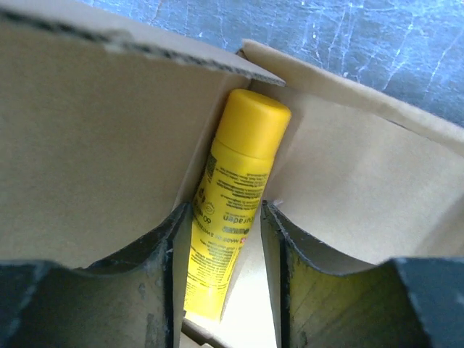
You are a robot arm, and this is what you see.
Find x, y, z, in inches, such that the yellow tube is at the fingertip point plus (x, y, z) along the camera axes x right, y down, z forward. (0.5, -1.6, -1.1)
